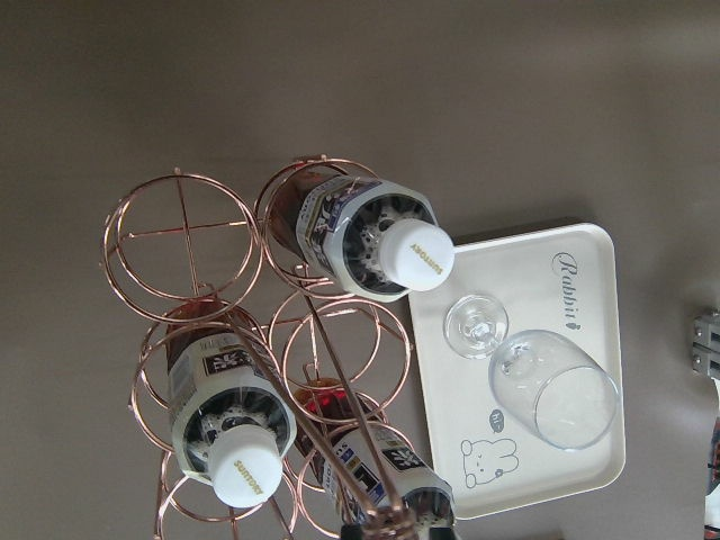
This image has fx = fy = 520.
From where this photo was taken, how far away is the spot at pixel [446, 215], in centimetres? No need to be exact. 52 cm
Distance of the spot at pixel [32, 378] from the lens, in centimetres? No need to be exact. 49 cm
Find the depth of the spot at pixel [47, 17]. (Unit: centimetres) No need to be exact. 44 cm
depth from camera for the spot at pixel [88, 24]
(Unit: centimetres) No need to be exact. 44 cm
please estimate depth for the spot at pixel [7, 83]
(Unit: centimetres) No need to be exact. 44 cm
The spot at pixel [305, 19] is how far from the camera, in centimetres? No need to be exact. 47 cm
